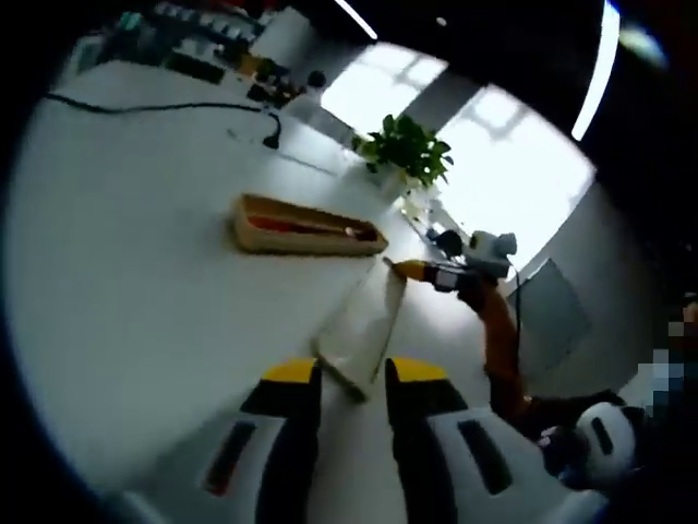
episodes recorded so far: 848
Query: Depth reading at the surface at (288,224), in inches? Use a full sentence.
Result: In camera coordinates, the surface at (288,224) has a depth of 8.7 inches.
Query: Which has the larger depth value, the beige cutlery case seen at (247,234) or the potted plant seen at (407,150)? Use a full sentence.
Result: Between the beige cutlery case seen at (247,234) and the potted plant seen at (407,150), the more distant from the lens is the potted plant.
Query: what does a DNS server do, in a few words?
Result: Translates domain names to IP addresses
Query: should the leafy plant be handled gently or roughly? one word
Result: Gently
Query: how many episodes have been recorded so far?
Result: 848 episodes
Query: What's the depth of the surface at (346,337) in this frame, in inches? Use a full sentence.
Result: The surface at (346,337) lies at roughly 6.8 inches from the camera.
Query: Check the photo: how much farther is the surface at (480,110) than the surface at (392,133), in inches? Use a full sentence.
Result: Along the depth axis, the surface at (480,110) lies beyond the surface at (392,133) by 43.9 inches.
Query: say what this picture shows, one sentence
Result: A fisheye view from a gripper over a white table with a long tan box, a green plant and another gripper working nearby.
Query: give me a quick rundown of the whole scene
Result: A wrist or gripper camera looks across a white tabletop, with two yellow-tipped jaws at the bottom of the view. A long tan open box sits on the table, with a leafy green plant behind it and a second yellow-tipped gripper on the right. Bright windows light the far side of the room.
